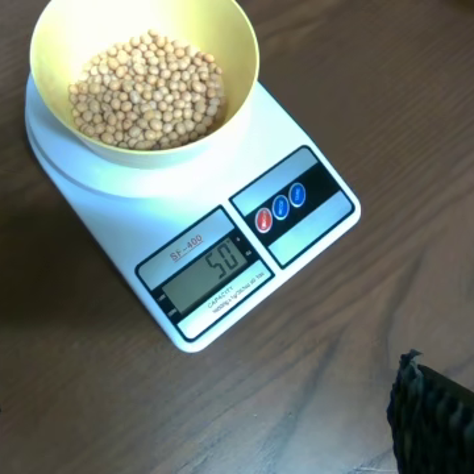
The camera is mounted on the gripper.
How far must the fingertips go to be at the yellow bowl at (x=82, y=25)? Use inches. 8.9in.
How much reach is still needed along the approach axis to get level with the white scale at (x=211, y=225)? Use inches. Estimated 6.6in.
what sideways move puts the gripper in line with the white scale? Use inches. I'd say 0.4in right.
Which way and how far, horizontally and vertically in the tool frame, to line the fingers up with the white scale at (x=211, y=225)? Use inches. Go 0.4in right and 1.4in down.
